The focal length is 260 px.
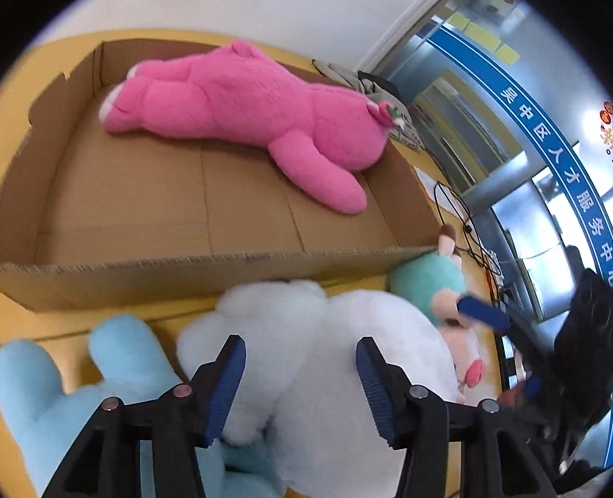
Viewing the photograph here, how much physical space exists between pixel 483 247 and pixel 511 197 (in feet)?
0.61

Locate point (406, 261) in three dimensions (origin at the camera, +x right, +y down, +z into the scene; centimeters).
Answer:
(11.2, 1.3, 27.2)

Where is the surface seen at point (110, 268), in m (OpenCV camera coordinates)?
(-0.094, 0.007, 0.096)

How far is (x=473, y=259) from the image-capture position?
0.54 metres

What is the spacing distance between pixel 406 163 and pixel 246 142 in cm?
22.0

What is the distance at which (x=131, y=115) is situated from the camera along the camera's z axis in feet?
0.63

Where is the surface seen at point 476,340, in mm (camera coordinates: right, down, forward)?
(174, 88, 208)

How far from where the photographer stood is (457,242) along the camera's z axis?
519 millimetres

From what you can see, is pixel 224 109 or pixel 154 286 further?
pixel 224 109

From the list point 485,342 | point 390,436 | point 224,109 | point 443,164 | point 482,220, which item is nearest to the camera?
point 390,436

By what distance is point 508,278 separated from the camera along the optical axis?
0.60 metres

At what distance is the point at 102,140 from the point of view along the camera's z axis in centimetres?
19.6

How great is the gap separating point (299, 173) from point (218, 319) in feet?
0.60

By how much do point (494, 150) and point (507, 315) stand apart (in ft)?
2.33

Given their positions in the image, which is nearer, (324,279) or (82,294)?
(82,294)

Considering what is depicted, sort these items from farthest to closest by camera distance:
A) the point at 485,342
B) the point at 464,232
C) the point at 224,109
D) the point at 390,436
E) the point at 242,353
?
1. the point at 464,232
2. the point at 485,342
3. the point at 224,109
4. the point at 242,353
5. the point at 390,436

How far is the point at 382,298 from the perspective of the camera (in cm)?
16.0

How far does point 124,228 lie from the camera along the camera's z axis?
0.580 feet

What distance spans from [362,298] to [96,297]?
6.82 inches

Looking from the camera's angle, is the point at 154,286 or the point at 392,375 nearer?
the point at 392,375

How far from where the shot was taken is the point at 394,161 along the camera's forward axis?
352 mm

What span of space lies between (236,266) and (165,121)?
0.606 ft

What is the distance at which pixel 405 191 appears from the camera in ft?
1.13
